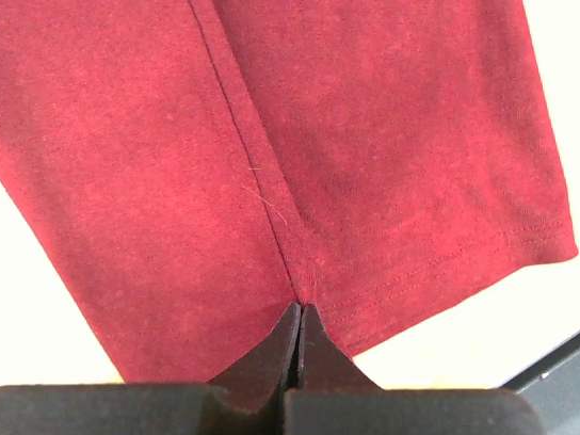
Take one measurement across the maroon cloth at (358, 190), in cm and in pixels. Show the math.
Physical span ≈ 23.5 cm
Endpoints: (7, 190), (565, 190)
Apparent span = 565 - 7 = 558 px
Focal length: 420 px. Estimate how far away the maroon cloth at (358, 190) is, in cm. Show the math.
Distance = focal length × physical span / apparent span = 420 × 23.5 / 558 = 17.7 cm
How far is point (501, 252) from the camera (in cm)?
20.5
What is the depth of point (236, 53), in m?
0.161
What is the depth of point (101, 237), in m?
0.159
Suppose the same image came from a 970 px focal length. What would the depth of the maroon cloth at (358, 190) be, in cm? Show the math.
Distance = focal length × physical span / apparent span = 970 × 23.5 / 558 = 40.9 cm
